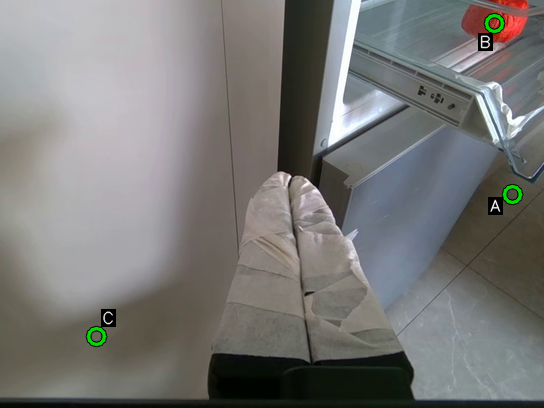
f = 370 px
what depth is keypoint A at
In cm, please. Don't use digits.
One hundred fifty-three centimetres
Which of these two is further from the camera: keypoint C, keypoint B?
Keypoint B
